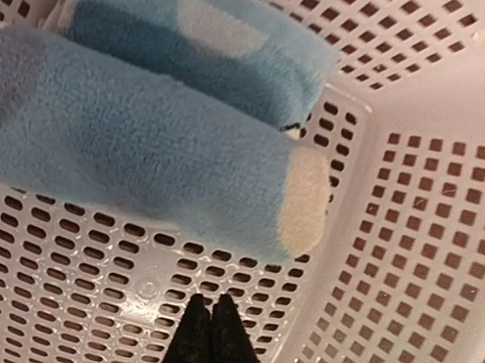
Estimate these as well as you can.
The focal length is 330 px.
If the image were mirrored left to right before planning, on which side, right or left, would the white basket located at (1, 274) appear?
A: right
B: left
A
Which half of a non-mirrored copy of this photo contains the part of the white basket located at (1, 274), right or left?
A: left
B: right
A
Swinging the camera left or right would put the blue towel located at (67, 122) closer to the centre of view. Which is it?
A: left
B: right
A
